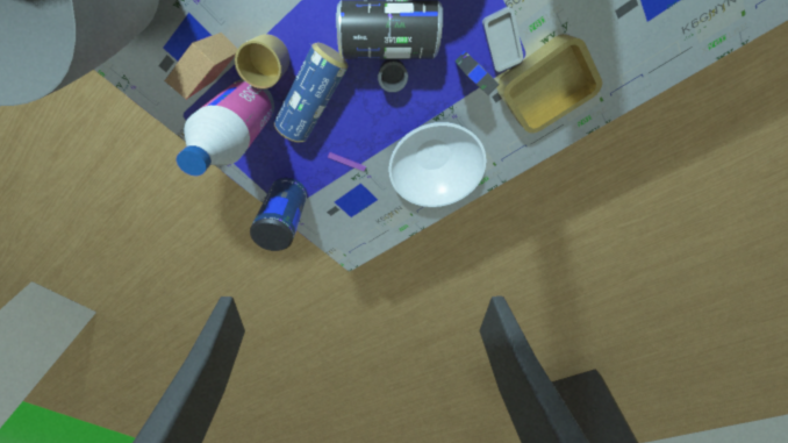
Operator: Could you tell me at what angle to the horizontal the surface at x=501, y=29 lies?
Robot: 0°.
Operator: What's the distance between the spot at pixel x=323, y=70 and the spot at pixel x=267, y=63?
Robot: 9.7 centimeters.
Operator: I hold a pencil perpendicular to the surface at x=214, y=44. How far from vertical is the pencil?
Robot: 90°.
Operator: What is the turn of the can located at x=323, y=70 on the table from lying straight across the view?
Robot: 55°.
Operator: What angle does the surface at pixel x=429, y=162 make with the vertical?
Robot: 90°.
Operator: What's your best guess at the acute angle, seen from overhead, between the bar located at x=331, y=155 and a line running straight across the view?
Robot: 27°.
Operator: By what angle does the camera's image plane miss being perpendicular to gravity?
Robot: 40°.
